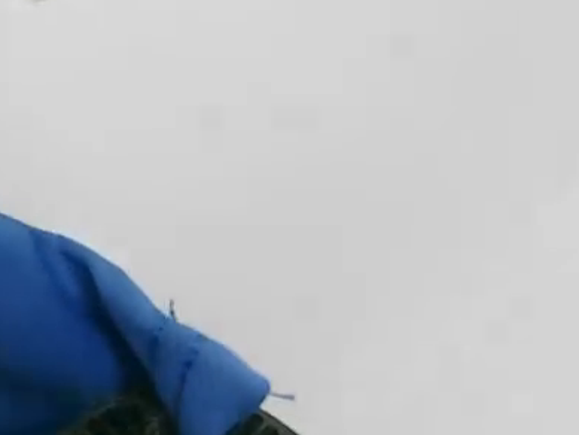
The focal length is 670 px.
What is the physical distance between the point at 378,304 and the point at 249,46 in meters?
0.188

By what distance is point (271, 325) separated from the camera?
1.451 feet

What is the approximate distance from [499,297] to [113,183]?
263 millimetres

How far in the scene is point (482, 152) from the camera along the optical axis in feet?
1.433

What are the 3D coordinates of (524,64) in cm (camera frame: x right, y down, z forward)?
(14.4, -9.3, 43.7)

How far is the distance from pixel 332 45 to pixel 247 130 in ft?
0.249

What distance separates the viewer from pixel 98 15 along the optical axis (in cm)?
45.7

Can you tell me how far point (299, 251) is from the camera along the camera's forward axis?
1.451ft

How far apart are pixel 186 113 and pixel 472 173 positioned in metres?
0.188

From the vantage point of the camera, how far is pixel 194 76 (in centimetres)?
45.1

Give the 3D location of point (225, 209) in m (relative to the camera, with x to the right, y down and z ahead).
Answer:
(-0.043, -0.006, 0.446)

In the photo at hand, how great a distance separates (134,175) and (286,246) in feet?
0.373

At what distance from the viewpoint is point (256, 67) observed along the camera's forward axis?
0.449 metres

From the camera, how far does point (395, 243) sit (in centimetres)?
43.8

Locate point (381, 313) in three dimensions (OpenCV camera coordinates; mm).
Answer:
(60, 62, 437)

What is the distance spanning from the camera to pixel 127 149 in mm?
452

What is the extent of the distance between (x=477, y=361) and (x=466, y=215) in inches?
3.66

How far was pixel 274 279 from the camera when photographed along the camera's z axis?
17.44 inches
